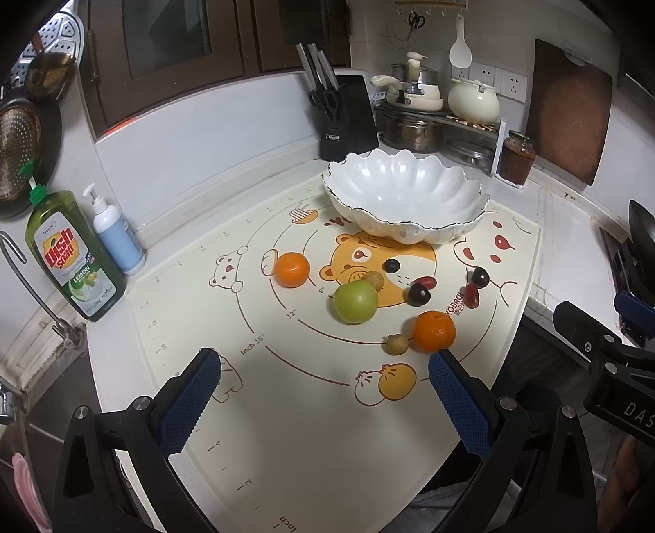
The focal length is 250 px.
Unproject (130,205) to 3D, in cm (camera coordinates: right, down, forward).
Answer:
(-37.5, -14.2, 36.5)

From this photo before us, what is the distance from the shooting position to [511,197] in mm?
480

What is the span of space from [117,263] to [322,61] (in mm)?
565

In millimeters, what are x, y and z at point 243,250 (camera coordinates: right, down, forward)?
(-129, -45, 389)

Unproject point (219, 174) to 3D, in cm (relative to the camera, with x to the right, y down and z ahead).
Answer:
(-23.0, -22.9, 48.4)

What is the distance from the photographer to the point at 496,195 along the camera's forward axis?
482 millimetres

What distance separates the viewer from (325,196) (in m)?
0.485

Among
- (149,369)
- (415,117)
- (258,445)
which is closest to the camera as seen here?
(258,445)

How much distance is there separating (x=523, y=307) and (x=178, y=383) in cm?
38.4

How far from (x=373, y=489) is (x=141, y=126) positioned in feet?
2.005

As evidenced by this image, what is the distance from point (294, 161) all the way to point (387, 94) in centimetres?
37.8

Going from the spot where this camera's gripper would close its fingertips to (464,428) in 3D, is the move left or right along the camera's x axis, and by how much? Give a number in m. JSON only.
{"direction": "right", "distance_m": 0.050}

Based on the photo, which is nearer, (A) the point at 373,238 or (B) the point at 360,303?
(B) the point at 360,303

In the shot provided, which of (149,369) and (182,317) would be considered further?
(182,317)

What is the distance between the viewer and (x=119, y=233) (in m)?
0.317

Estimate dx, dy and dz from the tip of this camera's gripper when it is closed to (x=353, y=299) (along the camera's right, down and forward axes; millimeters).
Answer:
(31, -14, 128)

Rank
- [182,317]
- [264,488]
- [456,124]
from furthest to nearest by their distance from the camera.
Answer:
1. [456,124]
2. [182,317]
3. [264,488]

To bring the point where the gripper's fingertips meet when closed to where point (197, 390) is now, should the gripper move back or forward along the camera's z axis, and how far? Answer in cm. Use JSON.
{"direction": "back", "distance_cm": 4.9}

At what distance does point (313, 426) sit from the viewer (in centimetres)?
20.8

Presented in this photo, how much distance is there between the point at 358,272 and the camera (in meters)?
0.338

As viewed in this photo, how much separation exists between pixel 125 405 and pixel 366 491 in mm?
292

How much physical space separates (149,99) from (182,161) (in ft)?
0.574

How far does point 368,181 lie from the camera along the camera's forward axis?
1.547 feet

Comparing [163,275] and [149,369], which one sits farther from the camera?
[163,275]

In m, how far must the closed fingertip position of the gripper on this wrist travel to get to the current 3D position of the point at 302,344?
0.146

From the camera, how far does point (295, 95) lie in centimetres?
50.1

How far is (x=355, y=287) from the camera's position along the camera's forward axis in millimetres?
264
